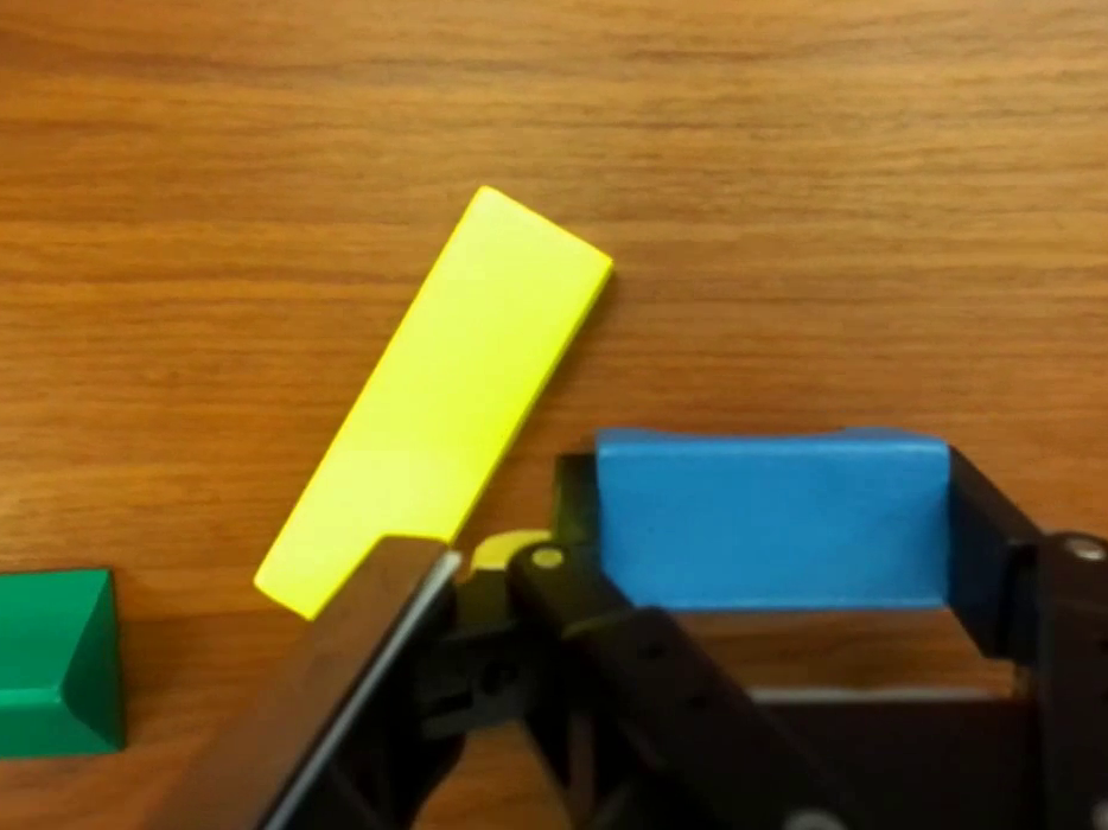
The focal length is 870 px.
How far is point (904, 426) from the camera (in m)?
0.18
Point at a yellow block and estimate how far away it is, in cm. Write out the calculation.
Position in the image: (515, 280)
Opposite edges: (366, 384), (498, 461)
Span in the image = sqrt((498 - 366)^2 + (461 - 384)^2) = 153 px
Actual span ≈ 3.0 cm
Depth = focal length * actual span / span in the image = 870 * 3.0 / 153 = 17.1 cm
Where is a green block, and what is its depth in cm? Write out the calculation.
Position in the image: (19, 689)
Opposite edges: (11, 574), (23, 757)
Span in the image = sqrt((23 - 11)^2 + (757 - 574)^2) = 183 px
Actual span ≈ 3.8 cm
Depth = focal length * actual span / span in the image = 870 * 3.8 / 183 = 18.1 cm
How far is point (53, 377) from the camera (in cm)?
18.9
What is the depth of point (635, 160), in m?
0.18
